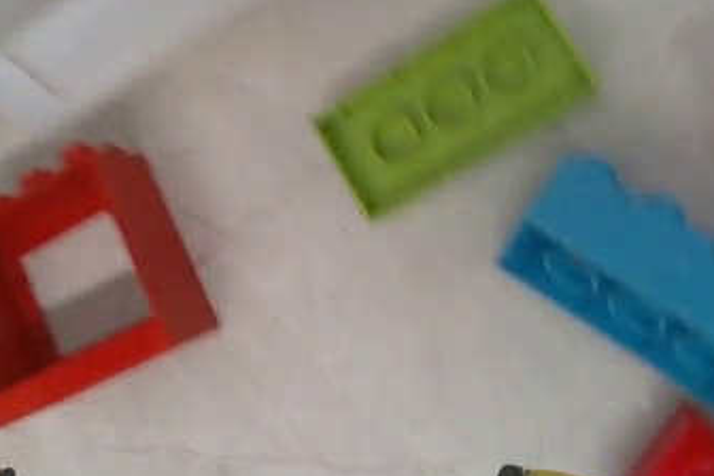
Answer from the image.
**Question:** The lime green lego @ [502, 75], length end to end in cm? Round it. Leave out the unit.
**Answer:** 6

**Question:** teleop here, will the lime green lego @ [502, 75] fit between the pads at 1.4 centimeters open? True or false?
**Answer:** False.

